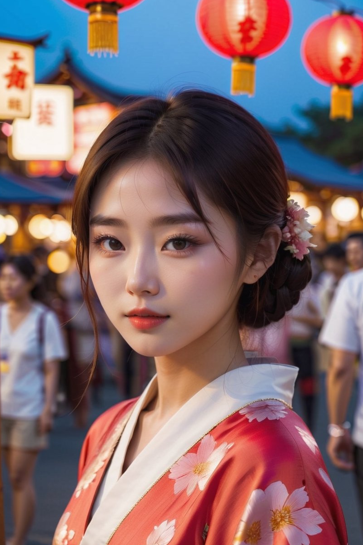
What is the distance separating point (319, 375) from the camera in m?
13.0

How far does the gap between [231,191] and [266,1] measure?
4010 millimetres

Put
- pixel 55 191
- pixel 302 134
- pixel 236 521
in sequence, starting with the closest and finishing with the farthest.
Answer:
pixel 236 521, pixel 55 191, pixel 302 134

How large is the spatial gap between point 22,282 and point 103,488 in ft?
11.7

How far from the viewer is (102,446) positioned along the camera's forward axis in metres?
1.90

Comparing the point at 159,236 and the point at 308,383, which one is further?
the point at 308,383

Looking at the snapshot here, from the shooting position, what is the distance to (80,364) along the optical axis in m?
9.34

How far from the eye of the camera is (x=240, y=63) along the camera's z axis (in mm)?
4871

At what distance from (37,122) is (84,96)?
10.6m

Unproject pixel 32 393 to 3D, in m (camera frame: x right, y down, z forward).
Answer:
(-1.00, 0.81, 5.04)

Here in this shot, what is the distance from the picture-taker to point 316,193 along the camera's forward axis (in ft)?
69.9

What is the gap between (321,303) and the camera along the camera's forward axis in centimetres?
862

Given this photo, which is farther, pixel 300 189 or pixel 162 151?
pixel 300 189

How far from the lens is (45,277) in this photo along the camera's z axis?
10.3 meters

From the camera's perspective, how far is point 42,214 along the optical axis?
20914 millimetres

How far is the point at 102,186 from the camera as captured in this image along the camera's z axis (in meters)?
1.57

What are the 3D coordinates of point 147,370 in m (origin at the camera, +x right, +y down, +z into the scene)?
(-0.44, 1.27, 9.73)

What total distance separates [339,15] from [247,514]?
17.7ft

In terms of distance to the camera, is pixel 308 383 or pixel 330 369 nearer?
pixel 330 369

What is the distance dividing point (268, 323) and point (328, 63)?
15.1 ft

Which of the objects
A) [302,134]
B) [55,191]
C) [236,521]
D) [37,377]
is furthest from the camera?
[302,134]

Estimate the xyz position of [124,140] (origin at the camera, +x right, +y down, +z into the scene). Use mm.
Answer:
(-118, -271, 1550)

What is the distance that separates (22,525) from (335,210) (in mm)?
16984
